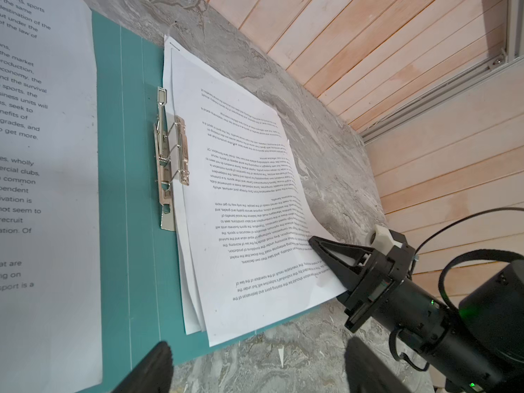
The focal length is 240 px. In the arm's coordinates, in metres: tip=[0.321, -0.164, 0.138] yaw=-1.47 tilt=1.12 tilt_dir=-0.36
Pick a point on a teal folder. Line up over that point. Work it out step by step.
Teal folder: pixel (142, 312)
Spot straight below the gripper: (142, 350)
Gap right in the image ≈ -0.005 m
Gap up in the image ≈ 0.025 m
Image right, in the arm's axes = (cos(yaw), sin(yaw)) = (cos(-1.47), sin(-1.47)) = (0.101, -0.995)
Image up, in the arm's axes = (-sin(yaw), cos(yaw)) = (0.995, 0.101)
Move = gap right * image right + gap up * image up = -0.005 * (0.101, -0.995) + 0.025 * (0.995, 0.101) = (0.024, 0.008) m
New position = tip + move = (0.321, -0.164) + (0.024, 0.008) = (0.345, -0.156) m
Length of the move = sqrt(0.024^2 + 0.008^2) = 0.025 m
Lined up already (within 0.02 m)? 0.025 >= 0.02, so no
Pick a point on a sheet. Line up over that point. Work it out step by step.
Sheet: pixel (263, 277)
Spot straight below the gripper: (142, 350)
Gap right in the image ≈ 0.120 m
Gap up in the image ≈ 0.068 m
Image right, in the arm's axes = (cos(yaw), sin(yaw)) = (cos(-1.47), sin(-1.47)) = (0.101, -0.995)
Image up, in the arm's axes = (-sin(yaw), cos(yaw)) = (0.995, 0.101)
Move = gap right * image right + gap up * image up = 0.120 * (0.101, -0.995) + 0.068 * (0.995, 0.101) = (0.080, -0.113) m
New position = tip + move = (0.321, -0.164) + (0.080, -0.113) = (0.401, -0.277) m
Length of the move = sqrt(0.080^2 + (-0.113)^2) = 0.138 m
Lined up already (within 0.02 m)? 0.138 >= 0.02, so no
